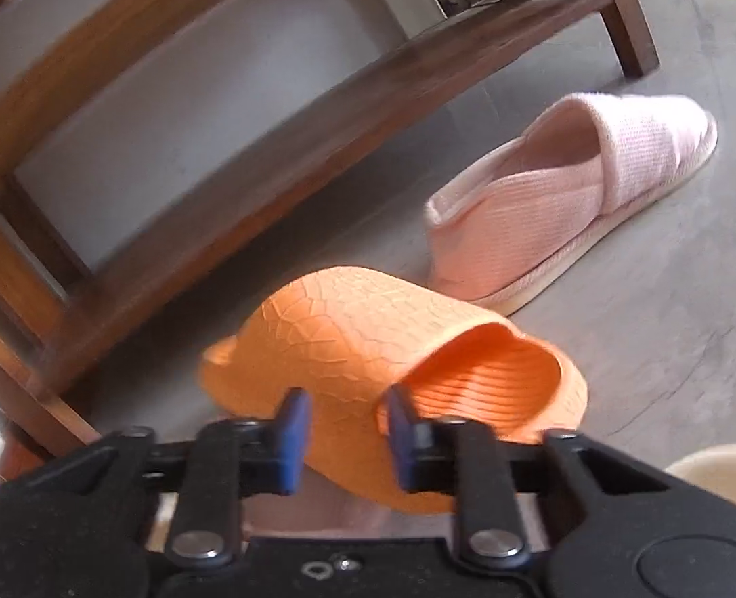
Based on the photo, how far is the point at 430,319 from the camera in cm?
16.4

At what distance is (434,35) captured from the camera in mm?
549

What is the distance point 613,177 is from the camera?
254 millimetres

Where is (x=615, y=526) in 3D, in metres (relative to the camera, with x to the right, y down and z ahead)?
(0.036, 0.033, 0.062)

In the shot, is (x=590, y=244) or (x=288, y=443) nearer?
(x=288, y=443)

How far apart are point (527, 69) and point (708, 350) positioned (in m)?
0.516

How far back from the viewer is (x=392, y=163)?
23.13 inches

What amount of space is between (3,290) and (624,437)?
0.542 m

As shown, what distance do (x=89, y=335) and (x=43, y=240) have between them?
0.918 ft

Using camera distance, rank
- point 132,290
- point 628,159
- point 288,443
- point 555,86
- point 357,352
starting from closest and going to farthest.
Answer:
point 288,443, point 357,352, point 628,159, point 132,290, point 555,86

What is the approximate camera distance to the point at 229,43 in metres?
0.568

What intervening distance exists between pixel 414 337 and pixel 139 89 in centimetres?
56.9

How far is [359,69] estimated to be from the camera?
62.6 cm

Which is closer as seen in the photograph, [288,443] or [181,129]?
[288,443]

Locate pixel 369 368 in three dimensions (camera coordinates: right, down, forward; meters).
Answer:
(0.000, 0.021, 0.152)

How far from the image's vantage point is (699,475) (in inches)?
5.70

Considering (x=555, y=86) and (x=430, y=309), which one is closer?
(x=430, y=309)

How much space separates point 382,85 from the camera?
0.454 meters

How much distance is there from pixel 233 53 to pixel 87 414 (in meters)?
0.467

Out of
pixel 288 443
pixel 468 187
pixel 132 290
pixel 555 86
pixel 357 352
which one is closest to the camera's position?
pixel 288 443

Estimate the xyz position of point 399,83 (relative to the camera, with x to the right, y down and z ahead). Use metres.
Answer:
(0.029, -0.191, 0.424)

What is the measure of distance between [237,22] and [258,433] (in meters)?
0.607

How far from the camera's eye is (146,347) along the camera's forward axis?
55.7 cm
